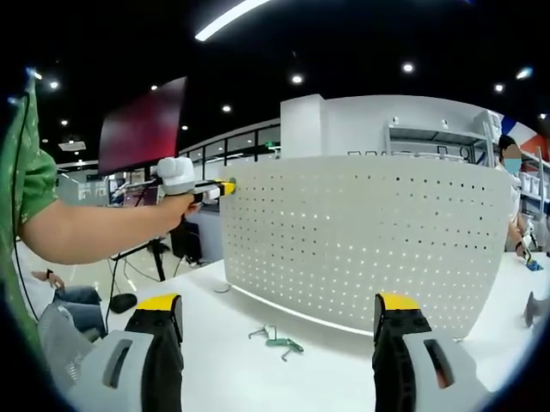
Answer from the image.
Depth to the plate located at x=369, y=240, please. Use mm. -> 292 millimeters.
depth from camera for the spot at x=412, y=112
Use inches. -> 71.1 inches.
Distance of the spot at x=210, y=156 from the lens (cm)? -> 472.3 centimeters.
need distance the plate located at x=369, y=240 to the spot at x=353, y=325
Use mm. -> 203 millimeters.
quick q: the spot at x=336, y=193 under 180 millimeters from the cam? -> No.
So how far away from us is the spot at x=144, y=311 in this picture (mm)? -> 69 millimeters.
